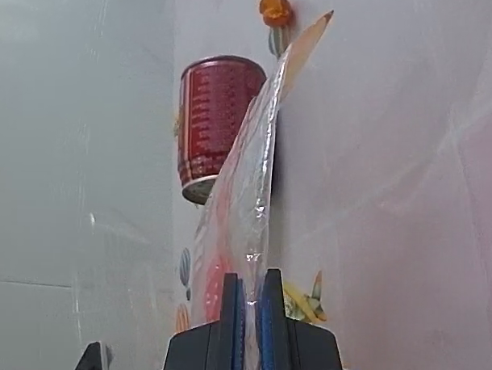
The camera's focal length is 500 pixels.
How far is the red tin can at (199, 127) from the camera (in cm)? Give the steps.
Actual size ≈ 8.7 cm
Edges: (178, 170), (234, 56)
Size in the image = √((234 − 178)² + (170 − 56)²) = 127 px
Distance = focal length × actual size / size in the image = 500 × 8.7 / 127 = 34.3 cm
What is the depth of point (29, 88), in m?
0.689
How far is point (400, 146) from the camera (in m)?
0.203
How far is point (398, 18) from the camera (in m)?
0.211
